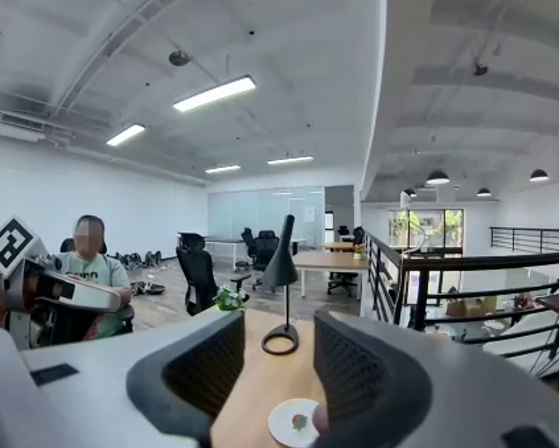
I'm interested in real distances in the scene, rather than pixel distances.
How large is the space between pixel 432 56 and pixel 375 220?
489.3 cm

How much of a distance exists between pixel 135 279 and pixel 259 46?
480.5 centimetres

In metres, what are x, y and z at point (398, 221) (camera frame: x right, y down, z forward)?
(3.827, -0.066, 5.860)

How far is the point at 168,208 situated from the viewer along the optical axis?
5539mm

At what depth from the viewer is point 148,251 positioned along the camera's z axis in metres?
4.883

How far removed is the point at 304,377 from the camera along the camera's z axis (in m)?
0.543

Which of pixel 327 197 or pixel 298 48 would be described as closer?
pixel 298 48

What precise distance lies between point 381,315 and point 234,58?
3.727 m

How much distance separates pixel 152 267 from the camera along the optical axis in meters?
4.702

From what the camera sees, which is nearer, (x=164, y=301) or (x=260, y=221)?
(x=164, y=301)

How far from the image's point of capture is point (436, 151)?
14.012 feet

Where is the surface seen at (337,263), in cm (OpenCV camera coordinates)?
(68.2, 46.9, 227.2)

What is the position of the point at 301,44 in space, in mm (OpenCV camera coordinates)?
(292, -2369, 2071)

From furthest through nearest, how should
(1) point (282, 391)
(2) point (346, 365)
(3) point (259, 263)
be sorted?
(3) point (259, 263) > (1) point (282, 391) > (2) point (346, 365)

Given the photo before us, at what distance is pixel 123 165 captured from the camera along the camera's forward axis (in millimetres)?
4314

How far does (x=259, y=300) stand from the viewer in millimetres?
2984

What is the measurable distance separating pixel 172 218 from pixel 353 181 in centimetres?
538.3

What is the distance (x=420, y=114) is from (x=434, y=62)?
1.365 meters

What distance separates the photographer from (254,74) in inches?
105.72

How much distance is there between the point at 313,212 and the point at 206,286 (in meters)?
4.309

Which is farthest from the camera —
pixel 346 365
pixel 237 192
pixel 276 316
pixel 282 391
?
pixel 237 192

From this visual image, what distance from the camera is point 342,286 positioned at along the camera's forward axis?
3.240 metres
